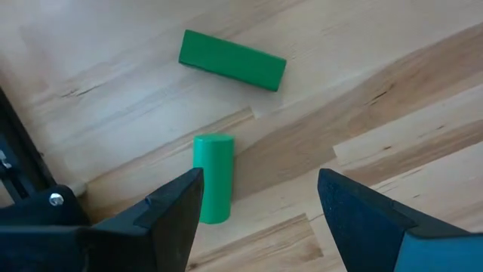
Is the green bar at (223,57) within a radius of 200 mm around the gripper fingertips? yes
